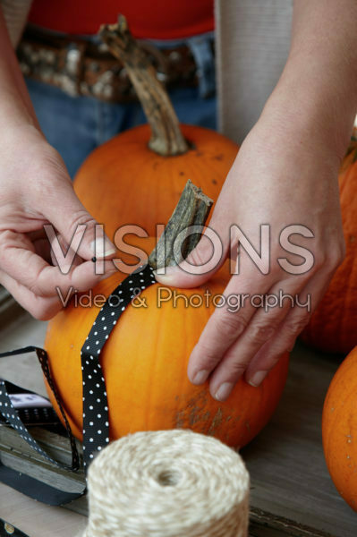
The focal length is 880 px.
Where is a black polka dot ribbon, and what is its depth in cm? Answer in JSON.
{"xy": [93, 360], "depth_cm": 57.4}
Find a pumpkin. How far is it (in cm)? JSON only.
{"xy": [156, 367], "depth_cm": 57.3}
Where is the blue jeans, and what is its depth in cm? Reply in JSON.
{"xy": [116, 118], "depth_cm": 89.8}
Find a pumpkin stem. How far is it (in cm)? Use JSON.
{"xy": [146, 89], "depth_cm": 78.0}
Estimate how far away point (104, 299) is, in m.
0.597
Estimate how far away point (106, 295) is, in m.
0.598
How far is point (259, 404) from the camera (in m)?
0.601
